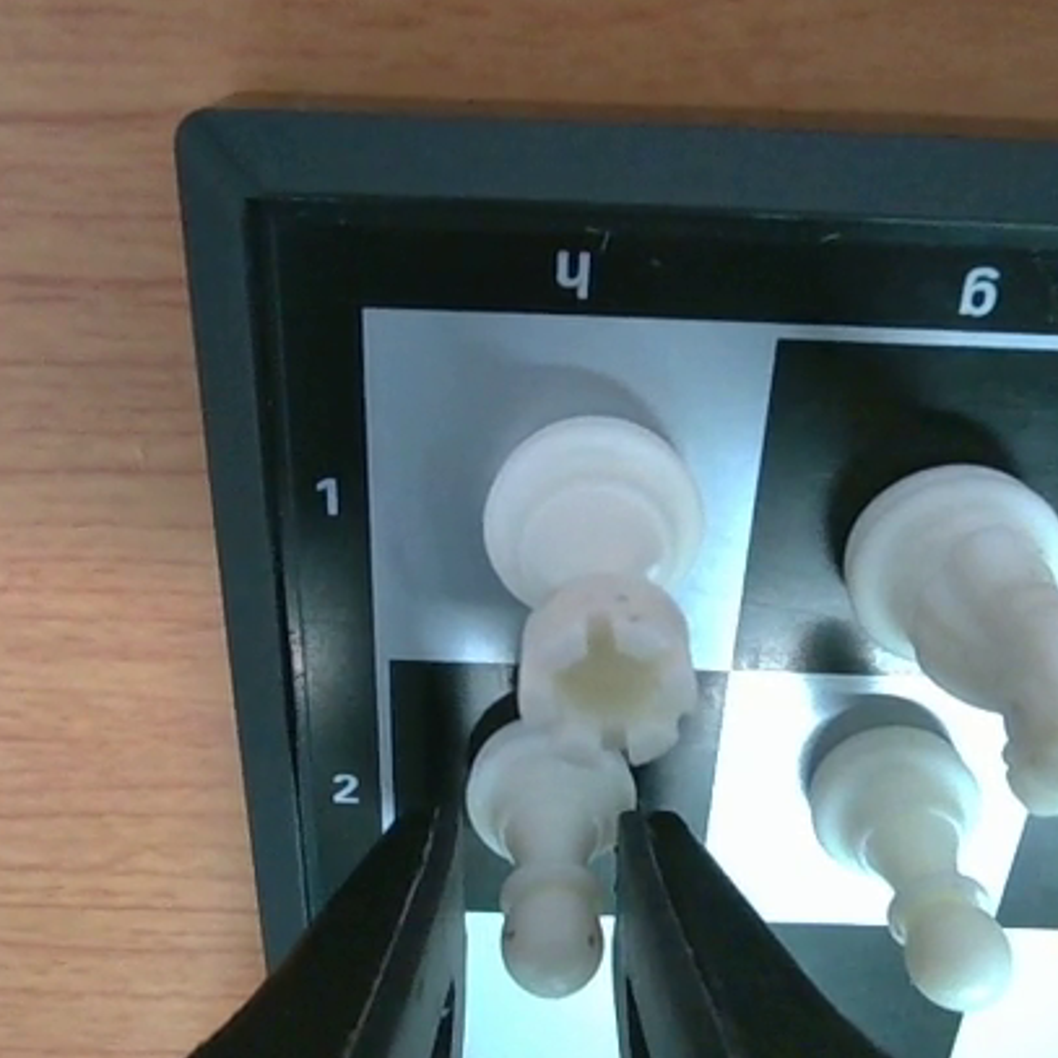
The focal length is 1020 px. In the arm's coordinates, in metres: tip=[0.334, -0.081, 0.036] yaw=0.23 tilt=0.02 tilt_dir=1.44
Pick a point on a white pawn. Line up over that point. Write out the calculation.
White pawn: at (895, 799)
Going straight down, the gripper lands at: (544, 873)
Offset right in the image ≈ 0.032 m
Offset up in the image ≈ 0.009 m
Image right, in the arm's axes = (cos(yaw), sin(yaw)) = (cos(0.23), sin(0.23)) = (0.974, 0.228)
Image up, in the arm's axes = (-sin(yaw), cos(yaw)) = (-0.228, 0.974)
Move = offset right × image right + offset up × image up = 0.032 × (0.974, 0.228) + 0.009 × (-0.228, 0.974) = (0.029, 0.016) m
Goal = tip + move = (0.334, -0.081) + (0.029, 0.016) = (0.363, -0.065) m
Length of the move = √(0.029² + 0.016²) = 0.033 m
Lined up already (within 0.02 m)? 0.033 ≥ 0.02, so no
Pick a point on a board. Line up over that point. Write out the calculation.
Board: at (838, 318)
Going straight down, the gripper lands at: (544, 873)
Offset right in the image ≈ 0.023 m
Offset up in the image ≈ 0.051 m
Image right, in the arm's axes = (cos(yaw), sin(yaw)) = (cos(0.23), sin(0.23)) = (0.974, 0.228)
Image up, in the arm's axes = (-sin(yaw), cos(yaw)) = (-0.228, 0.974)
Move = offset right × image right + offset up × image up = 0.023 × (0.974, 0.228) + 0.051 × (-0.228, 0.974) = (0.011, 0.055) m
Goal = tip + move = (0.334, -0.081) + (0.011, 0.055) = (0.345, -0.026) m
Length of the move = √(0.011² + 0.055²) = 0.056 m
Lined up already (within 0.02 m)? 0.056 ≥ 0.02, so no
